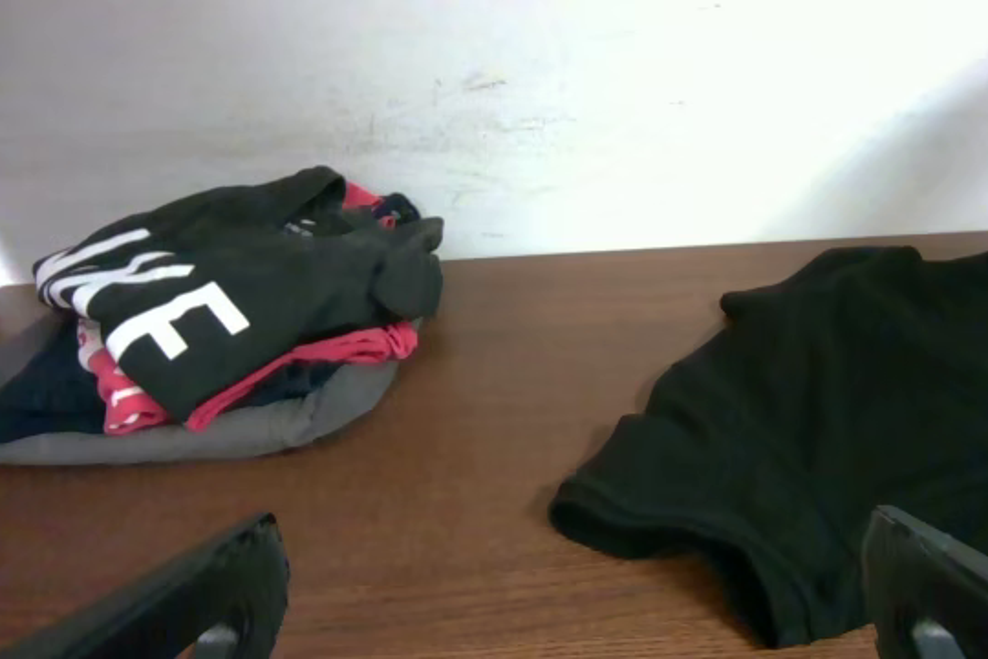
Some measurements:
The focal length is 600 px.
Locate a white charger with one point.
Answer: I can't tell, because I don't see any white charger.
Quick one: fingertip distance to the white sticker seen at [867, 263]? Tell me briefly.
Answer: I can't spot any white sticker.
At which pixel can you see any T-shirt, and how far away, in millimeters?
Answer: [908, 405], 378mm
